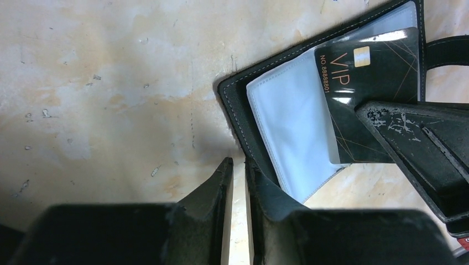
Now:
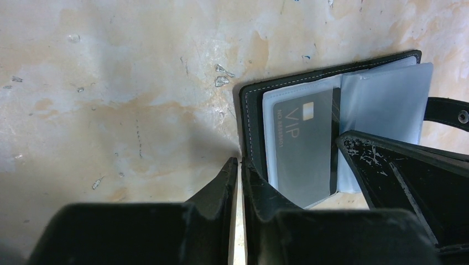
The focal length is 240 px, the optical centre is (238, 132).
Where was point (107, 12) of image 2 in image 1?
[171, 17]
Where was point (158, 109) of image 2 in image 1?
[210, 103]
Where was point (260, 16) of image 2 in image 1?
[302, 16]
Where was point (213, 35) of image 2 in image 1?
[260, 35]
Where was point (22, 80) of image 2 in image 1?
[100, 78]
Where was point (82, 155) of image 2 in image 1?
[144, 145]
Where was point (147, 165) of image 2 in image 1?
[198, 155]
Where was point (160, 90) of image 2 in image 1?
[212, 86]
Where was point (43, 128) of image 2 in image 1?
[115, 120]
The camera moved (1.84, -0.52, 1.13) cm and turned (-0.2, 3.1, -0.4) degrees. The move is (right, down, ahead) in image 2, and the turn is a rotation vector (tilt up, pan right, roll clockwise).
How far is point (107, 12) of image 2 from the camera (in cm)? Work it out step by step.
Same point in image 1: (171, 17)
Lens distortion: small
Without the rotation = (171, 17) rotated by (0.2, -3.1, 0.4) degrees = (157, 14)
Shift in x = 157 - 107 = 50 px
Pixels from centre = 157 - 238 = -81 px
Depth = (focal length * move right - pixels from centre * move ahead) / shift = (240 * 1.84 - (-81) * 1.13) / 50 = (441.6 - (-91.53)) / 50 = 533.13 / 50 = 10.7 cm
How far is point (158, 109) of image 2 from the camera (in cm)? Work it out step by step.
Same point in image 1: (210, 103)
Lens distortion: small
Without the rotation = (210, 103) rotated by (0.2, -3.1, 0.4) degrees = (197, 102)
Shift in x = 197 - 158 = 39 px
Pixels from centre = 197 - 238 = -41 px
Depth = (focal length * move right - pixels from centre * move ahead) / shift = (240 * 1.84 - (-41) * 1.13) / 39 = (441.6 - (-46.33)) / 39 = 487.93 / 39 = 12.5 cm
